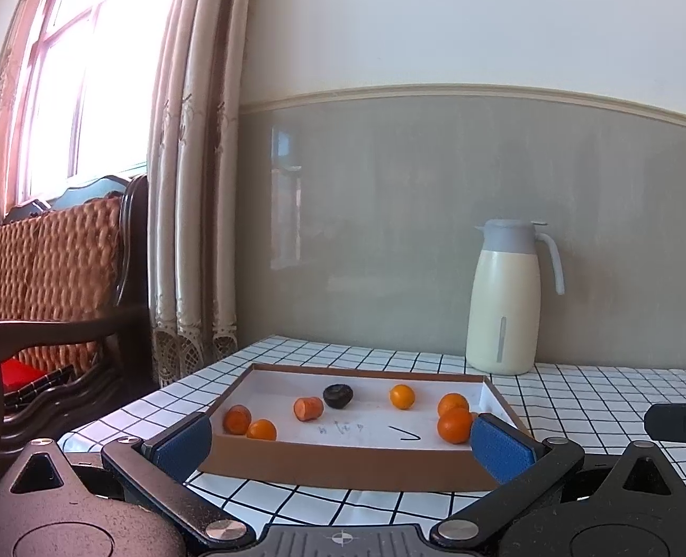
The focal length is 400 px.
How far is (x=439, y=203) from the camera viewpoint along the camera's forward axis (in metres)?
0.786

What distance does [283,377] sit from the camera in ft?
1.764

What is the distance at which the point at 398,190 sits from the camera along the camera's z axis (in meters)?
0.809

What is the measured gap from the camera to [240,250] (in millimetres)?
931

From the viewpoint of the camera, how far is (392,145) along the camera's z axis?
807 mm

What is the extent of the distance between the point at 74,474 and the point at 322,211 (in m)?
0.821

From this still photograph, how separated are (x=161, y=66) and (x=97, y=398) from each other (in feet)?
2.674

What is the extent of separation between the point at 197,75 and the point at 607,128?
2.949ft

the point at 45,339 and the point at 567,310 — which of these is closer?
the point at 45,339

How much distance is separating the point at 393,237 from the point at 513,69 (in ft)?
1.543

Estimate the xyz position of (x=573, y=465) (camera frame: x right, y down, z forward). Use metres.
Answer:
(0.055, 0.043, 0.075)

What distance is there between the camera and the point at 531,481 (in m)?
0.070

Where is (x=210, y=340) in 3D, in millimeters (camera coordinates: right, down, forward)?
(-303, 138, 865)

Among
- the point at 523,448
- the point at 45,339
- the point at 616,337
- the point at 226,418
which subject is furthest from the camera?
the point at 616,337

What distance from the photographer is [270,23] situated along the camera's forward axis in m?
0.884

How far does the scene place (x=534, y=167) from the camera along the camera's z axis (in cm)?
71.8

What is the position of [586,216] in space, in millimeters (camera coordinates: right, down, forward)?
(492, -138, 689)

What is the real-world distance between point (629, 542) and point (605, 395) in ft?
2.117

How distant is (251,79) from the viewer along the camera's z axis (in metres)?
0.906

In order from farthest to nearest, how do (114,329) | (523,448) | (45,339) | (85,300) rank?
(85,300) > (114,329) > (45,339) > (523,448)

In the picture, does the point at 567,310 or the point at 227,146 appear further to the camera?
the point at 227,146

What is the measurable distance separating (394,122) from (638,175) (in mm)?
541

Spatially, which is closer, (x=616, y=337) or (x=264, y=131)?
(x=616, y=337)
